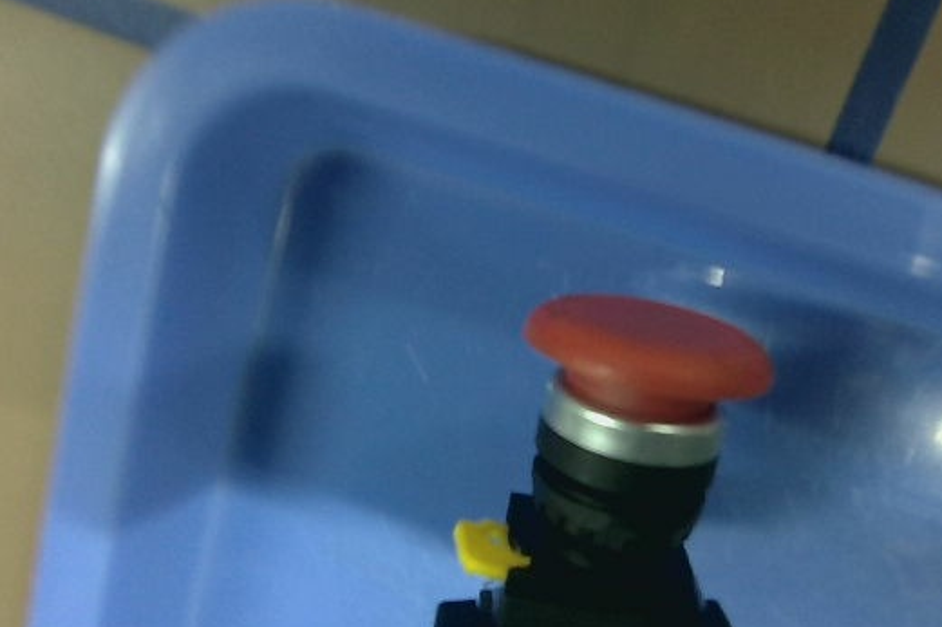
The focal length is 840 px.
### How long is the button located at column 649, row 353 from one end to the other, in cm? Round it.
About 4 centimetres, I think.

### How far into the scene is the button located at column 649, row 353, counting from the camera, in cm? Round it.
13 centimetres, roughly.

